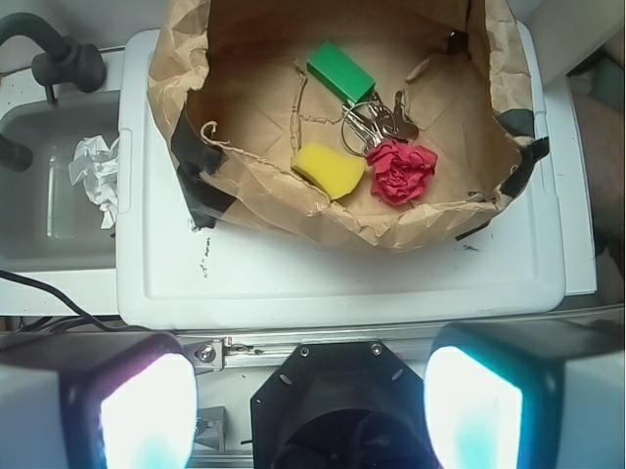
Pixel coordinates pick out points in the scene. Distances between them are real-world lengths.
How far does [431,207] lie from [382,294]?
12.9 cm

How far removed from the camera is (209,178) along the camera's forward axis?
0.625 ft

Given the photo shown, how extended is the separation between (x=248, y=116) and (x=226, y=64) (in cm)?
5.8

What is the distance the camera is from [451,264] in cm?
28.5

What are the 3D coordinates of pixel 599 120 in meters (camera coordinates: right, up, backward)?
(0.357, 0.140, -0.341)

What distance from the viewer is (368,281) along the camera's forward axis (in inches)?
11.24

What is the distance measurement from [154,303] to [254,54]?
9.95 inches

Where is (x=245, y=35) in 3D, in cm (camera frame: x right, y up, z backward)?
(-4.8, 18.9, -29.2)

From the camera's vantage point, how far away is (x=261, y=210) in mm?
189

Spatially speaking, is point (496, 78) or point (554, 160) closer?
point (496, 78)

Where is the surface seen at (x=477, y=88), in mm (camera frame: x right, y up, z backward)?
(163, 136, -280)

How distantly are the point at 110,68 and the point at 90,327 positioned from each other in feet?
0.87

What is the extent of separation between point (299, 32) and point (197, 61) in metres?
0.15

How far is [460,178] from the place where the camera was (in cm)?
28.9

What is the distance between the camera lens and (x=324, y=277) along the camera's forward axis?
0.29 meters

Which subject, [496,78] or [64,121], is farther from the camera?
[64,121]

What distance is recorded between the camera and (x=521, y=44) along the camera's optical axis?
7.50 inches

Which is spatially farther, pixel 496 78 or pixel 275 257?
pixel 275 257

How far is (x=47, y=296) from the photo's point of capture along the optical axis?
29.9 centimetres

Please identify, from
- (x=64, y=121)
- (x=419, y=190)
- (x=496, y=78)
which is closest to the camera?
(x=496, y=78)

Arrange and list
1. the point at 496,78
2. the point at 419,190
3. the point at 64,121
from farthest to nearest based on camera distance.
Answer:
1. the point at 64,121
2. the point at 419,190
3. the point at 496,78

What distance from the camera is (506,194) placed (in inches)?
6.64

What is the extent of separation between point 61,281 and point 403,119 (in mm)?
363
